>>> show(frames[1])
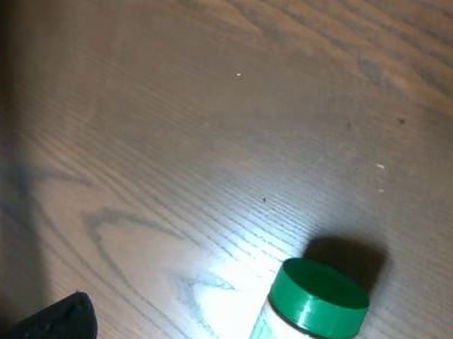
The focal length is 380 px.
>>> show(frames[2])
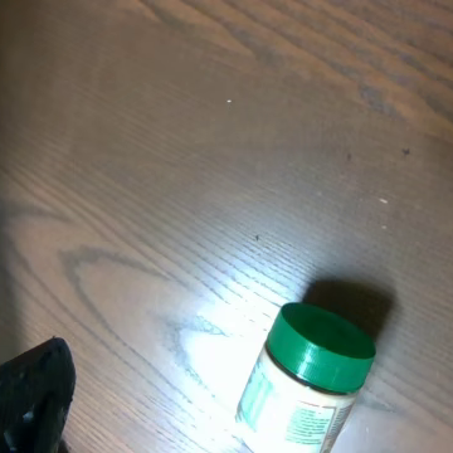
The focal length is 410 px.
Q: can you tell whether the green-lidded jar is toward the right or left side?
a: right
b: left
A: a
